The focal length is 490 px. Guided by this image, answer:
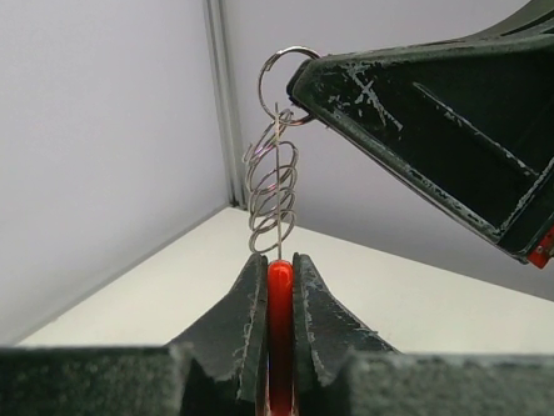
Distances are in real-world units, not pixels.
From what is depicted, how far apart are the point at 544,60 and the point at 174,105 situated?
792 millimetres

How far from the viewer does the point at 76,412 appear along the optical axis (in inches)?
1.26

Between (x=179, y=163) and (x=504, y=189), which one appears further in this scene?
(x=179, y=163)

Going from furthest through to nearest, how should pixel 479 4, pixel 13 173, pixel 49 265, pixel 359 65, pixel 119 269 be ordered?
pixel 119 269 → pixel 49 265 → pixel 13 173 → pixel 479 4 → pixel 359 65

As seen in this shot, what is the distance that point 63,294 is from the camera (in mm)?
776

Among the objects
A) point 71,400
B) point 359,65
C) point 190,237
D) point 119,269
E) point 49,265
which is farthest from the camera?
point 190,237

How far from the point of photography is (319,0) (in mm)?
767

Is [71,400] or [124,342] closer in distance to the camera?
[71,400]

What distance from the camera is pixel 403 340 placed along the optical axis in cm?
64.4

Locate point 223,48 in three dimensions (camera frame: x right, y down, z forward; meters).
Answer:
(-0.101, -0.300, 0.918)

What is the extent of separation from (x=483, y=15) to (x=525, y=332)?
0.422 meters

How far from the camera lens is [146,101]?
0.830 metres

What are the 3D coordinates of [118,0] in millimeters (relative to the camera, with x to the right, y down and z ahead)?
(-242, -316, 743)

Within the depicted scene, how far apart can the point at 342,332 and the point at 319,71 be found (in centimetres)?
8.4

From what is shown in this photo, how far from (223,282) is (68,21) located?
446 millimetres

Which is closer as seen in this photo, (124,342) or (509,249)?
(509,249)

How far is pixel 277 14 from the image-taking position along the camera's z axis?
0.825 metres

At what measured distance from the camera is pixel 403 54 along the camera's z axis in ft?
0.476

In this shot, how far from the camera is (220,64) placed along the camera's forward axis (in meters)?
0.930

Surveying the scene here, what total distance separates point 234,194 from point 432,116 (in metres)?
0.919

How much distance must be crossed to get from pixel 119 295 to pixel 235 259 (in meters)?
0.196

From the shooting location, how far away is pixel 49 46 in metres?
0.676

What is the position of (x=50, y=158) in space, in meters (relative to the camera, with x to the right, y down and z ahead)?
(-0.328, -0.073, 0.713)
